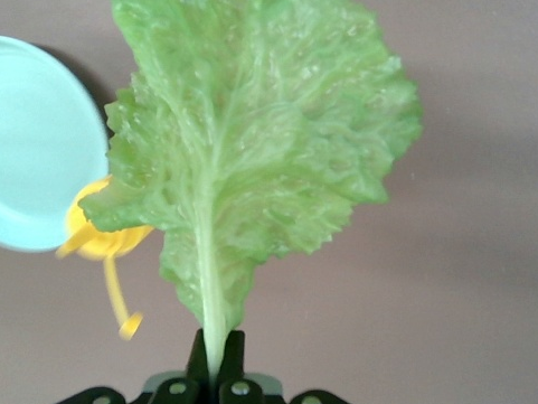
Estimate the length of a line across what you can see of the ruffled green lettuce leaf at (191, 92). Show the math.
Physical span: about 11.7 cm
Opposite edges: (112, 13), (334, 234)
Span in the image = sqrt((334 - 112)^2 + (234 - 13)^2) = 313 px
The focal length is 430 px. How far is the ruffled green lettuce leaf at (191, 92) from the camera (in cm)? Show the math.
Depth = focal length * physical span / span in the image = 430 * 11.7 / 313 = 16.1 cm
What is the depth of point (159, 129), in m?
0.169
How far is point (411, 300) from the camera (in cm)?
39.1
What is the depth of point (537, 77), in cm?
31.5
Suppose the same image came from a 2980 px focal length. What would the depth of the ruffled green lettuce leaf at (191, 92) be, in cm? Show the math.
Depth = focal length * physical span / span in the image = 2980 * 11.7 / 313 = 111.4 cm
